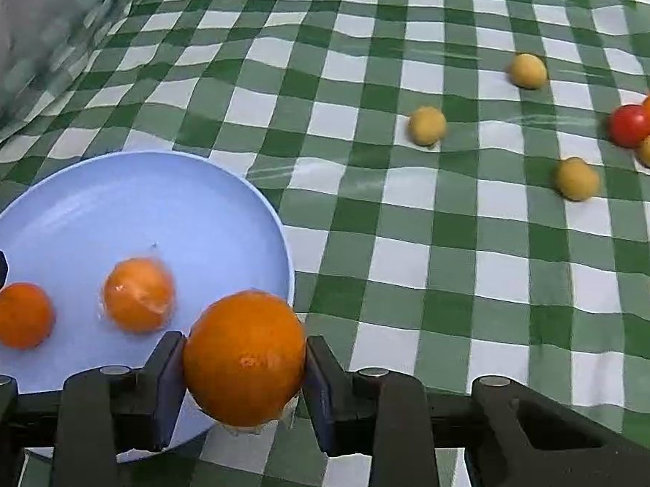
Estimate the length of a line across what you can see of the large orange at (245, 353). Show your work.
Physical size ≈ 3.5 cm
Opposite edges: (223, 424), (266, 292)
Apparent size = sqrt((266 - 223)^2 + (424 - 292)^2) = 139 px
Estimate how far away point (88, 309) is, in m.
0.30
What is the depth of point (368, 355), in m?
0.27
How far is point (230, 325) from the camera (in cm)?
13.0
